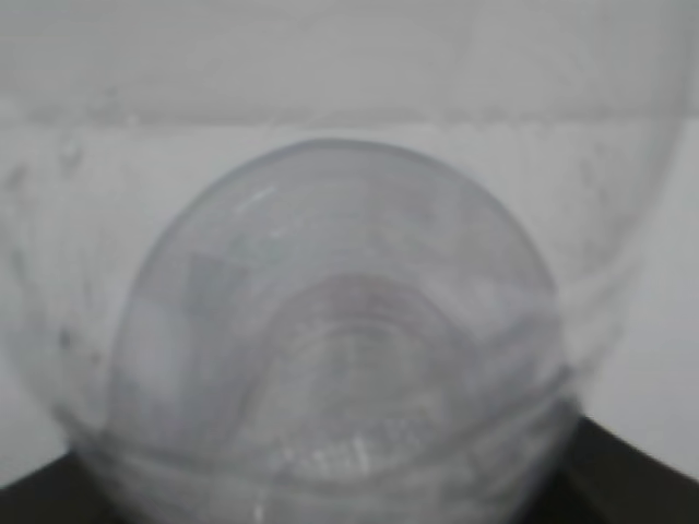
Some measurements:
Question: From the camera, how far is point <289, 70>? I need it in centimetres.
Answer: approximately 34 cm

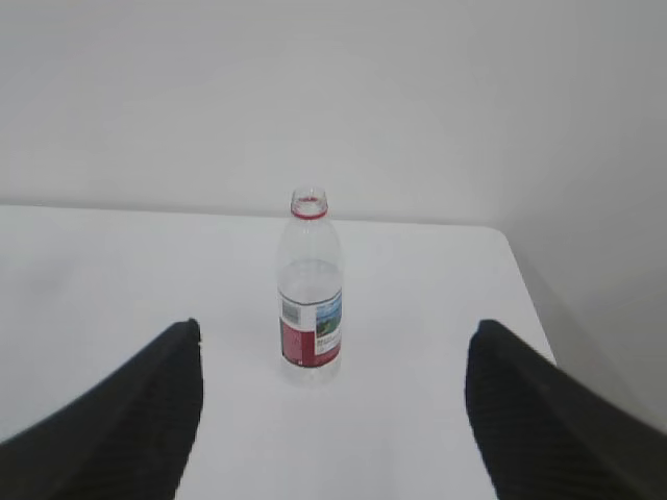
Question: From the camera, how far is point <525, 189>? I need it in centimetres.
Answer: approximately 74 cm

